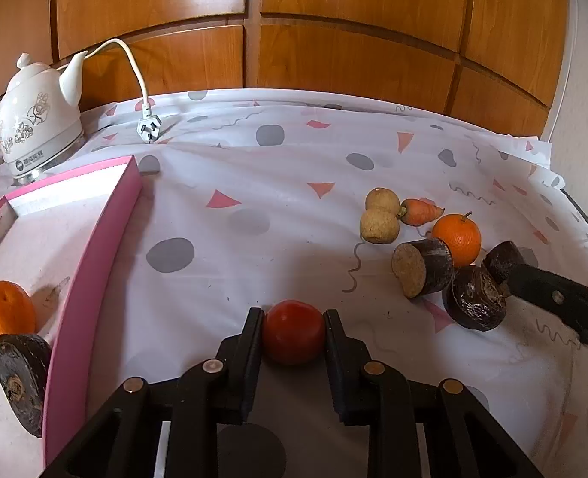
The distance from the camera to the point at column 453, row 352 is 4.5 inches.
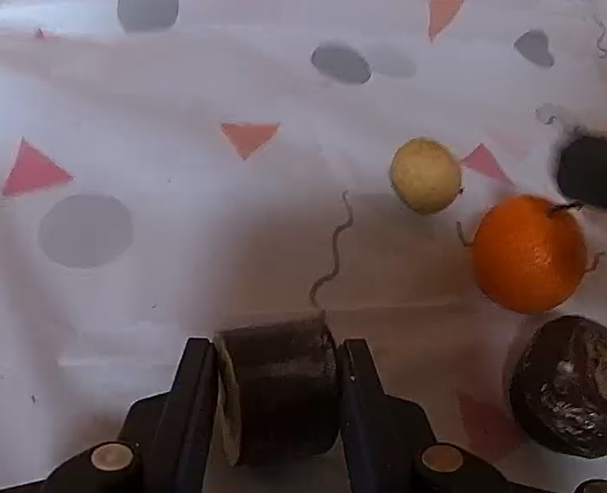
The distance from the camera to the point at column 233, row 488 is 4.5 inches.
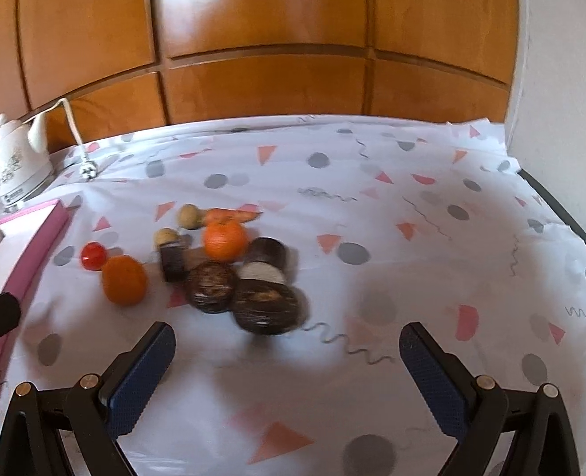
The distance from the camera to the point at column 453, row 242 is 9.6 inches.
